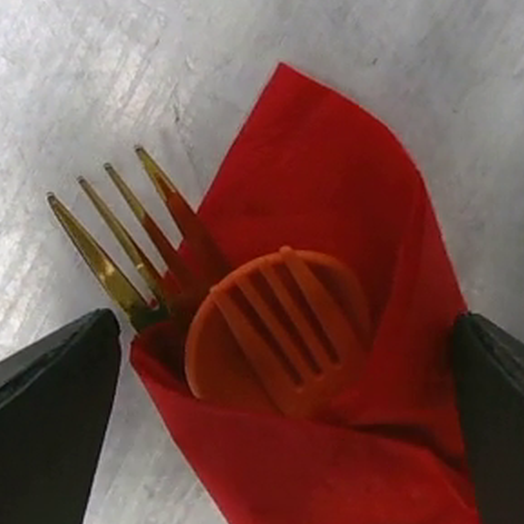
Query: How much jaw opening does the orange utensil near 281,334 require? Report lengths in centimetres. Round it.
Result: 3 centimeters
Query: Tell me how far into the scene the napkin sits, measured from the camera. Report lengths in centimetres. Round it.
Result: 15 centimeters
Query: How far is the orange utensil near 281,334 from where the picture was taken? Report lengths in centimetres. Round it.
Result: 14 centimeters
